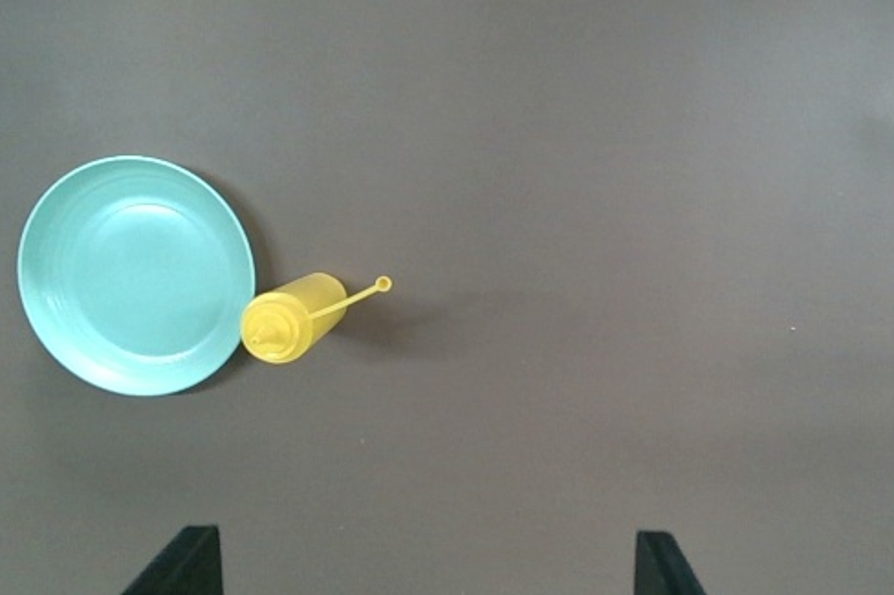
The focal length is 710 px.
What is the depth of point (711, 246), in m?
0.59
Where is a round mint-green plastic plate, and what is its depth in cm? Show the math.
Pixel: (136, 275)
Edges: (136, 158), (136, 394)
Size in the image = 394 - 158 = 236 px
Physical size: about 19.7 cm
Distance from the camera = focal length * physical size / size in the image = 710 * 19.7 / 236 = 59.3 cm
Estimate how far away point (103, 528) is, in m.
0.63
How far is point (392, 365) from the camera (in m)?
0.61
